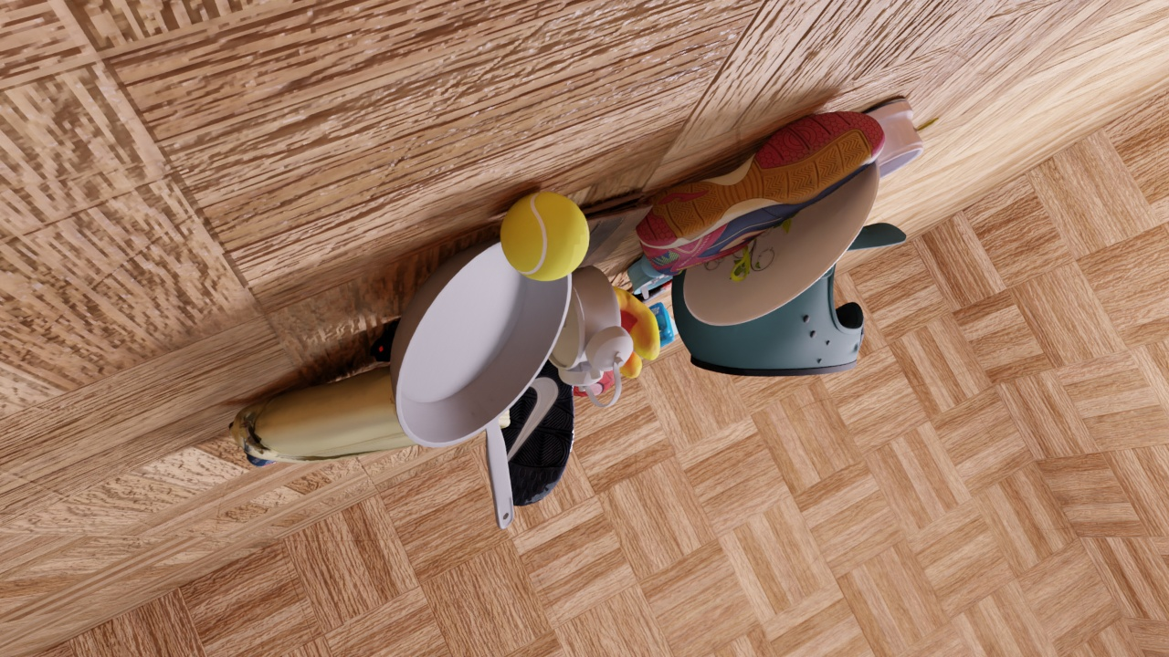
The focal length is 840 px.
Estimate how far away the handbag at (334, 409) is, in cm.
83.1
